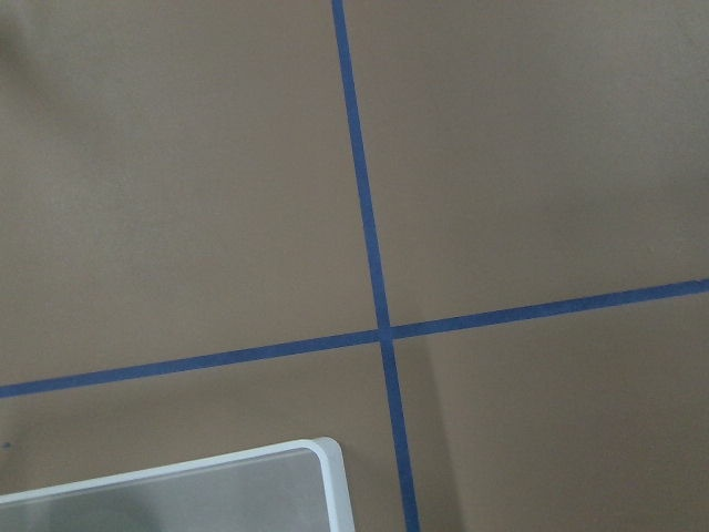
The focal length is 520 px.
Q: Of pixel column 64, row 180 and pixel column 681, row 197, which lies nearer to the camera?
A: pixel column 681, row 197
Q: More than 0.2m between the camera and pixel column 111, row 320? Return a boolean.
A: True
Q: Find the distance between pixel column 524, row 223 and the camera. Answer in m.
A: 0.396
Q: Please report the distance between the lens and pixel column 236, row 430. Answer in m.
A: 0.391
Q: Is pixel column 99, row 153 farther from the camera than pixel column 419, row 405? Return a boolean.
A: True
